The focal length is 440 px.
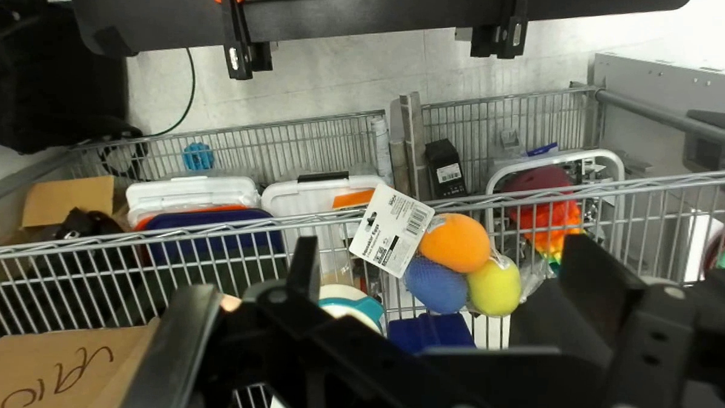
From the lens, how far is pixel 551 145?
109.8 cm

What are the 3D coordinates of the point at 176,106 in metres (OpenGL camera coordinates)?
(-0.510, 0.268, -1.222)

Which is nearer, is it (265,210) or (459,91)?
(265,210)

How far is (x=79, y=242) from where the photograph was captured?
1.933 feet

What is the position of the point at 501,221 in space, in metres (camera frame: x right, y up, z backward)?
(0.179, -0.023, -0.574)

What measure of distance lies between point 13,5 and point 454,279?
100.0cm

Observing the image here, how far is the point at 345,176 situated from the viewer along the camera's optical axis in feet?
3.235

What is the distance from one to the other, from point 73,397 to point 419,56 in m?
1.016

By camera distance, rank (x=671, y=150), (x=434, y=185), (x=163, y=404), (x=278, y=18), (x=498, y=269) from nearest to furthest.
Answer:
(x=163, y=404)
(x=278, y=18)
(x=498, y=269)
(x=671, y=150)
(x=434, y=185)

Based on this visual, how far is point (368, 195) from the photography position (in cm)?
96.5

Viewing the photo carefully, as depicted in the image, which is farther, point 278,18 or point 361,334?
point 278,18

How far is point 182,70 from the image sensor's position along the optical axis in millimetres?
1186

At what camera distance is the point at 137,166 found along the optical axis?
1.248m

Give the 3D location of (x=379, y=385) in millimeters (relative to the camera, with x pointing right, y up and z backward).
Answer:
(3, -32, -78)

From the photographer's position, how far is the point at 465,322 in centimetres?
62.4

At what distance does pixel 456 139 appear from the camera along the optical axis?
114.2 cm

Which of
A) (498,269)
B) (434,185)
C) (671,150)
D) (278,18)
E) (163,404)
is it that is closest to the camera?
(163,404)

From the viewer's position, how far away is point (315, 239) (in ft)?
0.487

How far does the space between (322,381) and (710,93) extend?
90.1cm

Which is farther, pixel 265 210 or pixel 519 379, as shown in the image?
pixel 265 210

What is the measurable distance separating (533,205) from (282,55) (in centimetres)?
85.1

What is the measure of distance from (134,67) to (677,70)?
4.080 feet

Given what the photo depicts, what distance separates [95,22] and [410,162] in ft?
2.472
